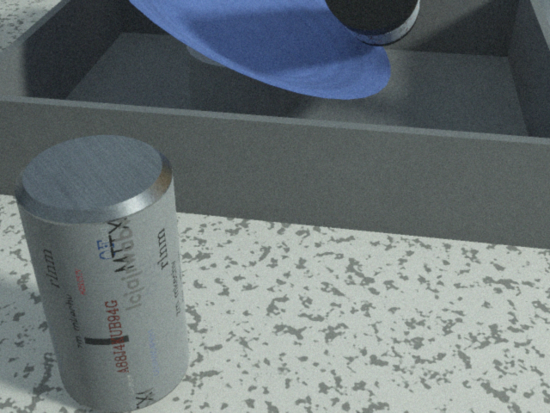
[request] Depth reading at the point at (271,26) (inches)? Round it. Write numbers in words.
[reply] Twenty-three inches.
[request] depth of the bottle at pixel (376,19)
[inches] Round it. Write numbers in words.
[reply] Seventeen inches.
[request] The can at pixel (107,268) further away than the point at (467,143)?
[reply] No.
